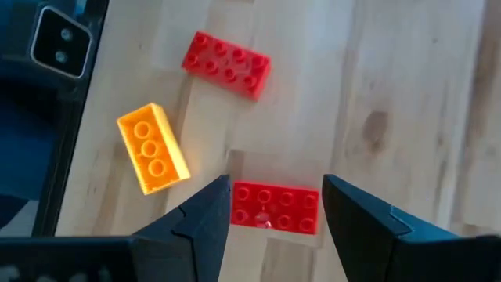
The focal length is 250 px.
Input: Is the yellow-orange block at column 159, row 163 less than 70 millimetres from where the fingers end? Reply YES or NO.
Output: NO
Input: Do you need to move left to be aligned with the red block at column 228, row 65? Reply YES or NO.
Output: YES
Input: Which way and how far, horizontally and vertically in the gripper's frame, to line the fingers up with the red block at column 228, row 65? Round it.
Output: You'd move 3 centimetres left and 4 centimetres up.
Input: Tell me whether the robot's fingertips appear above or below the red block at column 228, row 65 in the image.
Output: In the image, the robot's fingertips are below the red block at column 228, row 65.
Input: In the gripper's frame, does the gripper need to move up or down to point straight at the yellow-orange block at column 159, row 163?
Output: The gripper should go down.
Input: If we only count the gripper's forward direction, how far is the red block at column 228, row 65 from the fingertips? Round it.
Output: 11 centimetres more.
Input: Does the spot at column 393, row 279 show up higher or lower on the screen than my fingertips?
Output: In the image, the spot at column 393, row 279 appears lower than the fingertips.
